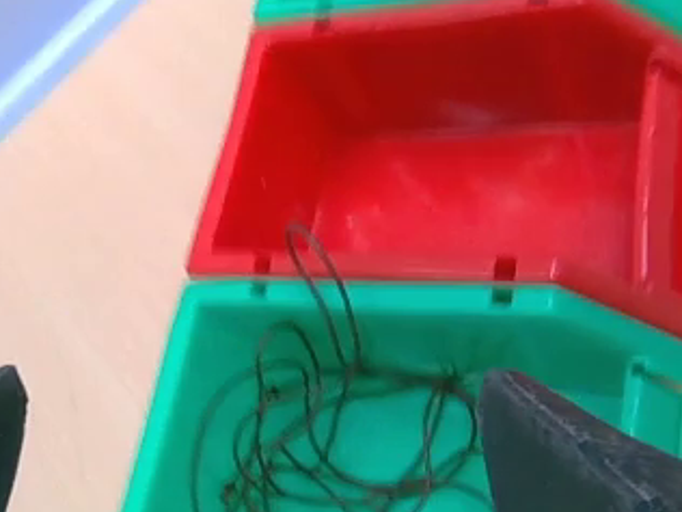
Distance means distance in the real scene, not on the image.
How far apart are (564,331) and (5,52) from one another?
1.365 ft

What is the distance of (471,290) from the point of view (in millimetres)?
284

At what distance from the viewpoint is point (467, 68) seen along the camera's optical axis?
0.36 metres

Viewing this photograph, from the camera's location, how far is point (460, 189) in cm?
39.1

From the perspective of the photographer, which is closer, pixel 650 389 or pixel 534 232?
pixel 650 389

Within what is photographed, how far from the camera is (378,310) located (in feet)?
0.97

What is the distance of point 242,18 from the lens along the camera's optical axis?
0.51 m

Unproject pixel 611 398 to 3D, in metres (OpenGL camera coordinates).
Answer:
(0.102, -0.054, -0.323)

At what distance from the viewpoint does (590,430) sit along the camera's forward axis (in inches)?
4.41

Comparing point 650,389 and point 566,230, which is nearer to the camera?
point 650,389

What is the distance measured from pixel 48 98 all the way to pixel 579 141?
1.127ft

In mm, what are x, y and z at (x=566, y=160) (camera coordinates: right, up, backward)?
(98, 41, -377)

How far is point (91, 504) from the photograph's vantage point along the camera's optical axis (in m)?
0.39

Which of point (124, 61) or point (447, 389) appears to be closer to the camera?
point (447, 389)

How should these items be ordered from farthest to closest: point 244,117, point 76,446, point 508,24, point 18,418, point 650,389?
point 76,446, point 244,117, point 508,24, point 650,389, point 18,418

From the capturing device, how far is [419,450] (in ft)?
1.12

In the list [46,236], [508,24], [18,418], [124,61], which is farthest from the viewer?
[124,61]

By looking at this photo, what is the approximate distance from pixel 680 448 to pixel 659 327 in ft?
0.13

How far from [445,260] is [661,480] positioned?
19.9 centimetres

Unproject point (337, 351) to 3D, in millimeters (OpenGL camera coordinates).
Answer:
(-2, -37, -331)

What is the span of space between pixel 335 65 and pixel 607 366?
170 mm

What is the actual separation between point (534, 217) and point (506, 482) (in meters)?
0.25

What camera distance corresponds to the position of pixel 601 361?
30.1 centimetres
